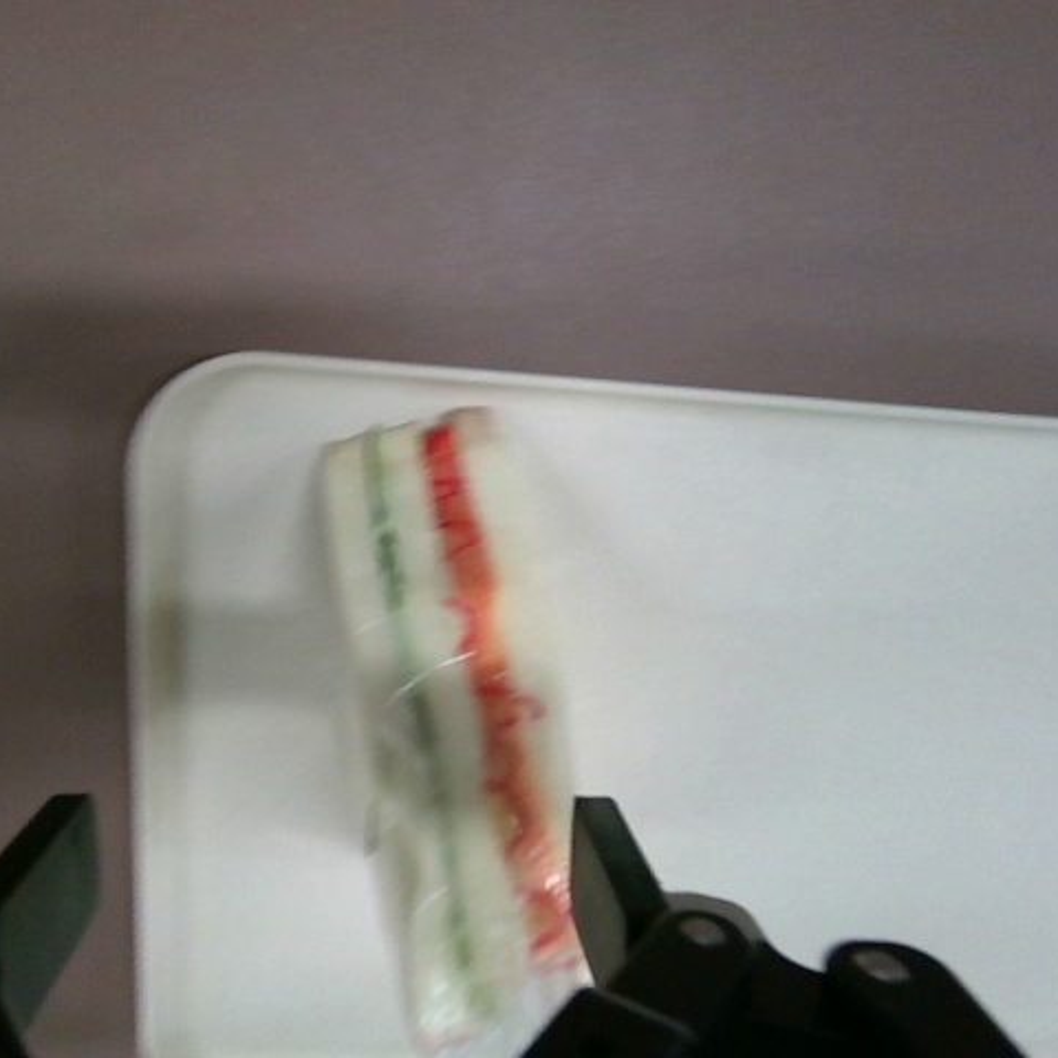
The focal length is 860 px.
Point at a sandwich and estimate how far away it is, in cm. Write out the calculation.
Location: (455, 739)
Endpoints: (355, 748), (560, 720)
Span in pixels = √((560 - 355)² + (748 - 720)²) = 207 px
Actual span ≈ 5.4 cm
Depth = focal length × actual span / span in pixels = 860 × 5.4 / 207 = 22.4 cm
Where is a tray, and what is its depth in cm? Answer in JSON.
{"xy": [840, 662], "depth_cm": 28.2}
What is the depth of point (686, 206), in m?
0.23
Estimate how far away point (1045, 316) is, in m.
0.25
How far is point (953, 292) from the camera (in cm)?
24.8
